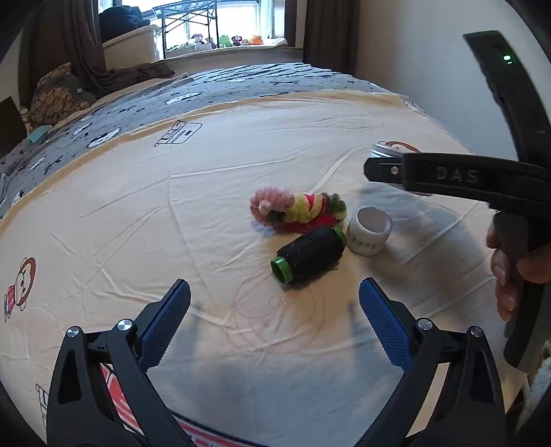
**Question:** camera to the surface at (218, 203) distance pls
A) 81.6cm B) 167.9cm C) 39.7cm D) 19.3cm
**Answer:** D) 19.3cm

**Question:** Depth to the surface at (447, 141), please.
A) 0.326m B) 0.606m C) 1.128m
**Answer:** A) 0.326m

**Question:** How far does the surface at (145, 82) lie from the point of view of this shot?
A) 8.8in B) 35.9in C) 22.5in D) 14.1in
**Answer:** B) 35.9in

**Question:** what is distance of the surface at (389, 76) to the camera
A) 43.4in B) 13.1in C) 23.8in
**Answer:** A) 43.4in

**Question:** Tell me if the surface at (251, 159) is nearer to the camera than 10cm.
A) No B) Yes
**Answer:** A) No

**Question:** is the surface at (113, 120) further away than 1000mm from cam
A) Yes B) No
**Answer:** B) No

